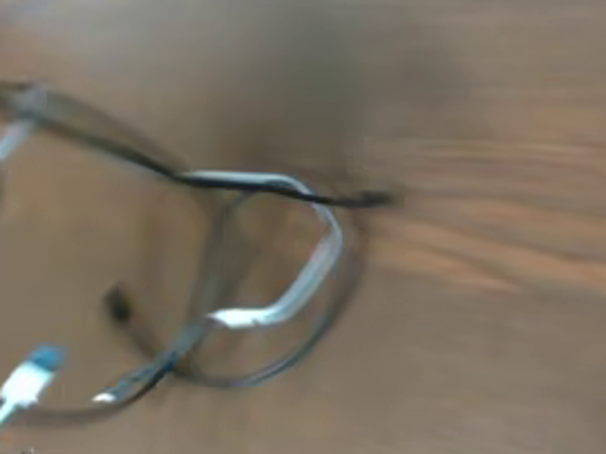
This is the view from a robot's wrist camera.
distance from camera to the spot at [575, 287]: 35 cm
depth to the spot at [110, 222]: 58 cm
true distance the spot at [220, 341] to the spot at [441, 421]: 16 cm
depth reading for the spot at [220, 341]: 46 cm
depth reading for the spot at [133, 204]: 57 cm
the spot at [490, 106] range from camera: 43 cm
the spot at [591, 88] depth estimate: 40 cm
